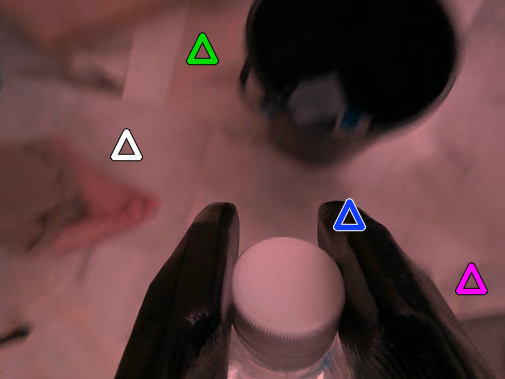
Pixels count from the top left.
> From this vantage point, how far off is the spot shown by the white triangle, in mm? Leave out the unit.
807
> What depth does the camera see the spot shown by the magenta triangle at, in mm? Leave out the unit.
664
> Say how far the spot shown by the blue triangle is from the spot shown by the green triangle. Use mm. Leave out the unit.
857
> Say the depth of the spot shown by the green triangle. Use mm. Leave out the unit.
837
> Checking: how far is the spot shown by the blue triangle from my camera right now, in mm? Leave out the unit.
80
